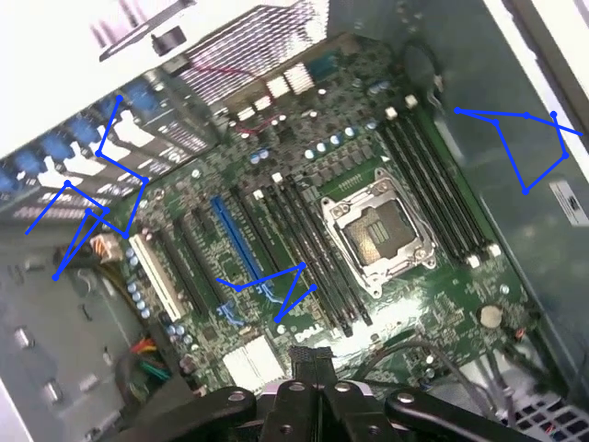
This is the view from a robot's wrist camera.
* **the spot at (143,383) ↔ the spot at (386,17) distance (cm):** 33.8
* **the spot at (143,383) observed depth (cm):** 29.7
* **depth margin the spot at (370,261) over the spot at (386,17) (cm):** 7.5
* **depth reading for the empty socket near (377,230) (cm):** 32.9
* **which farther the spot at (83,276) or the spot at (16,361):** spot at (83,276)
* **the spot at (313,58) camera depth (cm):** 31.3
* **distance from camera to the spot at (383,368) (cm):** 32.8
